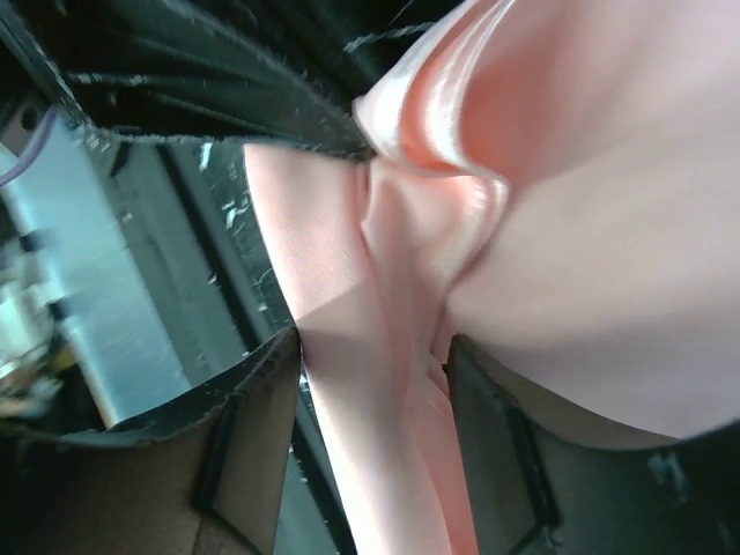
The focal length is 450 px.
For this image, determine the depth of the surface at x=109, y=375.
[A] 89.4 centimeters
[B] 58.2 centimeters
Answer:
B
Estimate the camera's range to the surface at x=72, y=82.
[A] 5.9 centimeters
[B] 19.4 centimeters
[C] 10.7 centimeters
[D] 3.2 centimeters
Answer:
C
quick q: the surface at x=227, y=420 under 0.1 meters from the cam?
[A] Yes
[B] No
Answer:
A
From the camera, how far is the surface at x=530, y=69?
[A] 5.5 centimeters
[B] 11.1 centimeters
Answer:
B
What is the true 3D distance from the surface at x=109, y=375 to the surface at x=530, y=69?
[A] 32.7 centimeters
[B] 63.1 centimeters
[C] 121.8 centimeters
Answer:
B
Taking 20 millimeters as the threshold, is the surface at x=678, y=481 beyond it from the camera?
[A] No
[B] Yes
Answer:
B
